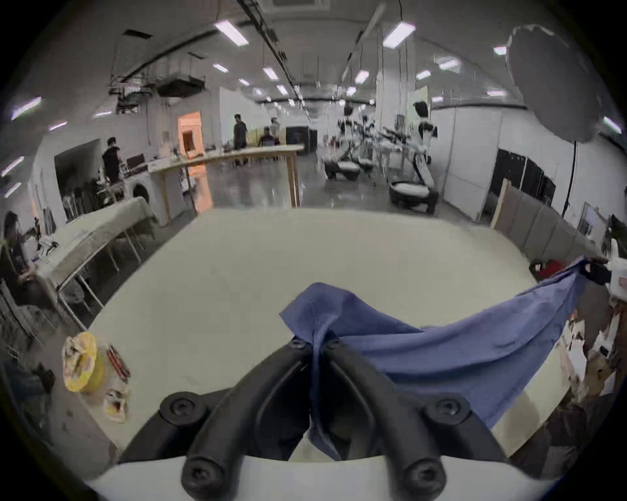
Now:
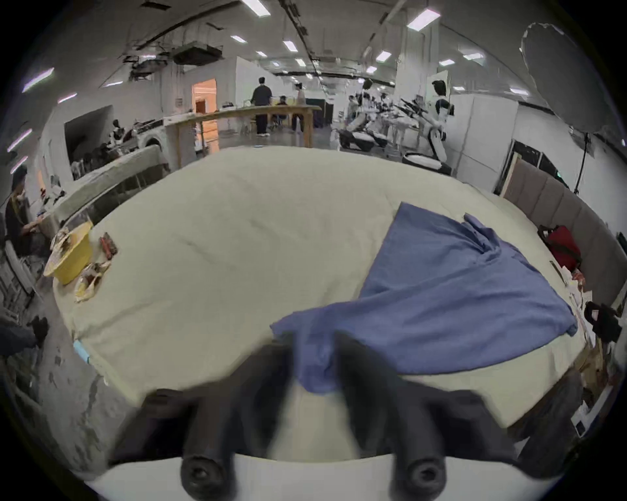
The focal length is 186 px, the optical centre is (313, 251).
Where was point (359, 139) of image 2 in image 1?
[344, 169]
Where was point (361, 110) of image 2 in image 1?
[344, 138]
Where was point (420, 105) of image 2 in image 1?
[403, 130]
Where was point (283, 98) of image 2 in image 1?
[267, 129]
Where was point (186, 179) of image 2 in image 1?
[171, 267]
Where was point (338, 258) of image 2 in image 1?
hidden
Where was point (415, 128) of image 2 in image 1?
[399, 151]
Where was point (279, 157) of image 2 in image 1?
[260, 231]
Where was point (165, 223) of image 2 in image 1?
[163, 343]
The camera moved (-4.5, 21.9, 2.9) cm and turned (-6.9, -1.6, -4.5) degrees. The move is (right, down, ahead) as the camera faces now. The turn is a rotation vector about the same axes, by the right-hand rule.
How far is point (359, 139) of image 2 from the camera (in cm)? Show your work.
Same point in image 1: (344, 169)
Lens distortion: too large to triangulate
Depth by eye ≈ 311.4 cm
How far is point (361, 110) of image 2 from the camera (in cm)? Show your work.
Same point in image 1: (344, 138)
Lens distortion: too large to triangulate
Depth by eye ≈ 280.5 cm
